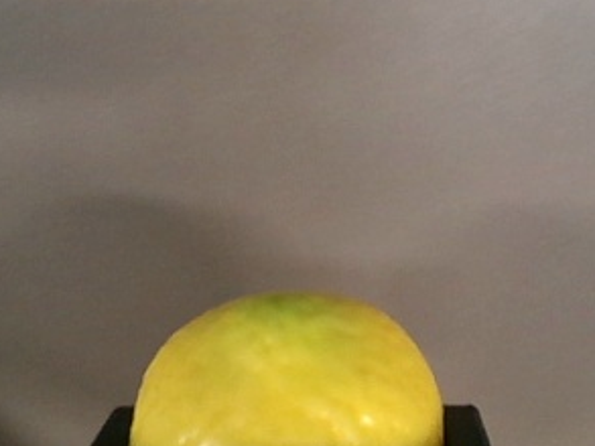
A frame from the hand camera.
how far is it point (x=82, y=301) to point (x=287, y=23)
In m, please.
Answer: approximately 0.108 m
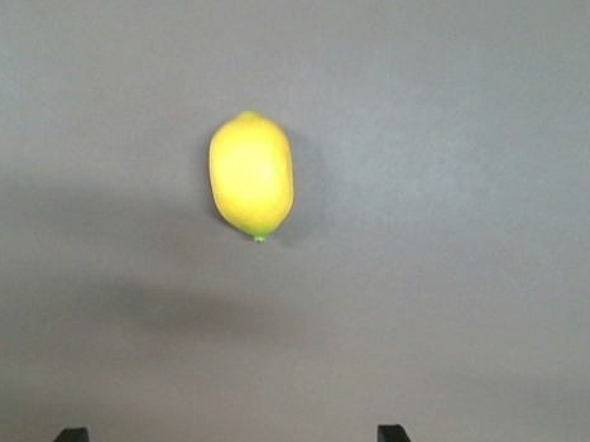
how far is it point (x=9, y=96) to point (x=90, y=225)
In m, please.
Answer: approximately 0.117 m
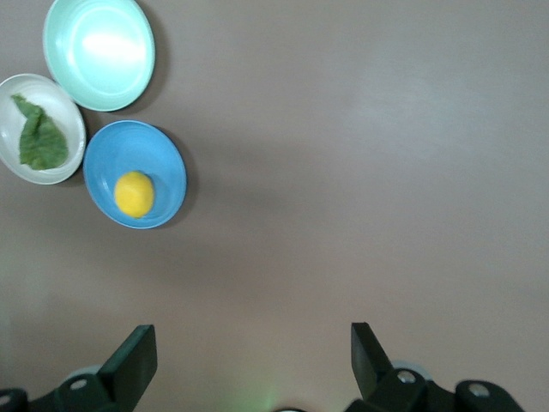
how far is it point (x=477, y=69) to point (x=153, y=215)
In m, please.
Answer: approximately 0.585 m
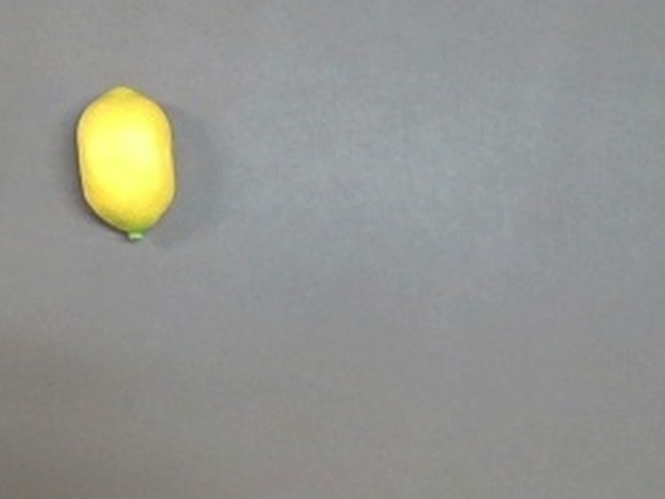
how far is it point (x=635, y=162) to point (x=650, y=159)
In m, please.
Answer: approximately 0.010 m
